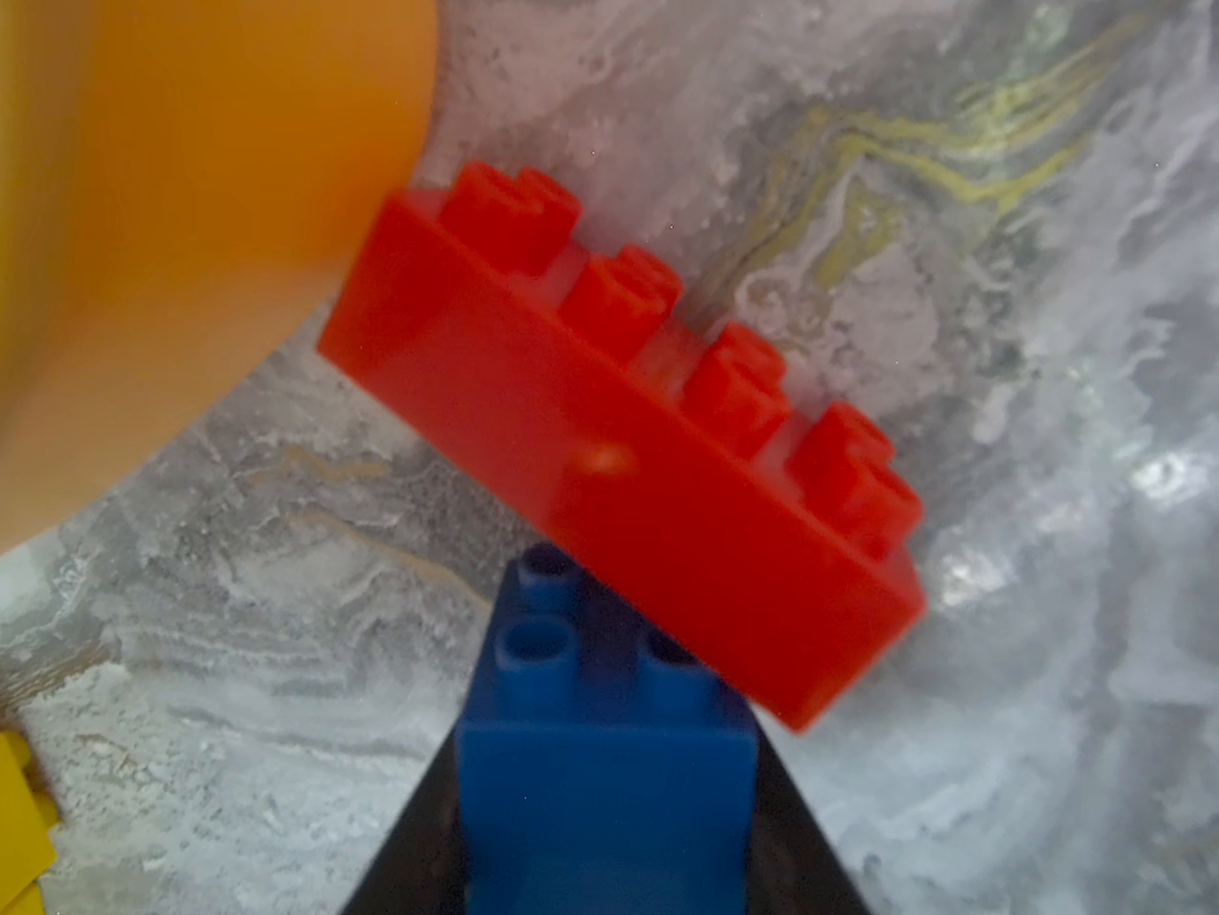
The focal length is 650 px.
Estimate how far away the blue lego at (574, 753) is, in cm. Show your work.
True size: about 3.2 cm
Edge pixels: (457, 753), (756, 753)
Size in the image = 756 - 457 = 299 px
Depth = focal length * true size / size in the image = 650 * 3.2 / 299 = 7.0 cm
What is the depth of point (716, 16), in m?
0.081
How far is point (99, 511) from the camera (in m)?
0.127
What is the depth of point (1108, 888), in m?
0.095
